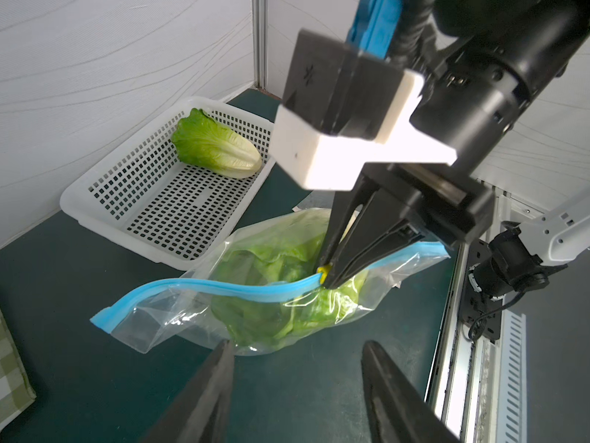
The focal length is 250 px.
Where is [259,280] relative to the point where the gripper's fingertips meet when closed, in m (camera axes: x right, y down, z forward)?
(-0.027, -0.009, 0.081)

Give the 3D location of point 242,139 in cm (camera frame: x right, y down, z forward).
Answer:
(-11.2, -16.5, 53.3)

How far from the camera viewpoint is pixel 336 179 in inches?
3.52

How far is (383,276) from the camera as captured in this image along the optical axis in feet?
0.610

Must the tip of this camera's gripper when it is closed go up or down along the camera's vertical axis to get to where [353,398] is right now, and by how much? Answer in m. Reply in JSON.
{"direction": "down", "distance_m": 0.200}

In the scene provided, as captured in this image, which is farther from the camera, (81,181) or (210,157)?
(210,157)

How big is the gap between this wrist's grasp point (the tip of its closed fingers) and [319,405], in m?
0.341

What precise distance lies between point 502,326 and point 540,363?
0.230 feet

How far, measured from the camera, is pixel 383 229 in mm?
144

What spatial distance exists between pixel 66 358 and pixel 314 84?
0.498 metres

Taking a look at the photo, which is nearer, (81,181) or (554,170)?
(81,181)

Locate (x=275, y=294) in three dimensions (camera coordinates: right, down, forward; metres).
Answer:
(-0.012, 0.043, 0.157)

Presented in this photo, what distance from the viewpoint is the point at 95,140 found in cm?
50.3

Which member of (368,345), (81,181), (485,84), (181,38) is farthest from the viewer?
(181,38)

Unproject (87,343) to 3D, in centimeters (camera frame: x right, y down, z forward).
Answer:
(-30.9, 17.0, 38.0)

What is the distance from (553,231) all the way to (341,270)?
386mm

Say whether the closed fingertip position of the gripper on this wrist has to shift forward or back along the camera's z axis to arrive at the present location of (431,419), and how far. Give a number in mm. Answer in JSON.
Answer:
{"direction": "back", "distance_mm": 35}

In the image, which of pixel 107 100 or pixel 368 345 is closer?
pixel 368 345

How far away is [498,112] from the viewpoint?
132mm

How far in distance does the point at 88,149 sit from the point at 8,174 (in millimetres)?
122

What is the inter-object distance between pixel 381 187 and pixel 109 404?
43.9cm

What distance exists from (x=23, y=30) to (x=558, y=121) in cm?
96.4

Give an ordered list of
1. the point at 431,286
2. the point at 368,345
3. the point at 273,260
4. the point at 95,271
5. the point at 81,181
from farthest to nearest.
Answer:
the point at 431,286, the point at 95,271, the point at 81,181, the point at 273,260, the point at 368,345

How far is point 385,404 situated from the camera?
7.7 centimetres

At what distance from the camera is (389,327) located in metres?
0.439

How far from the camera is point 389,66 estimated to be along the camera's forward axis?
0.235 ft

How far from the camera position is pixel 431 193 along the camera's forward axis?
5.25 inches
